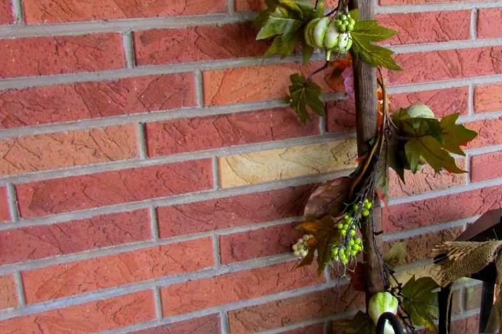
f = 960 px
| depth reading for the fall garland @ (361, 38) | 123 cm. |
| lens-to-tan brick @ (286, 162) distance | 135 cm. |
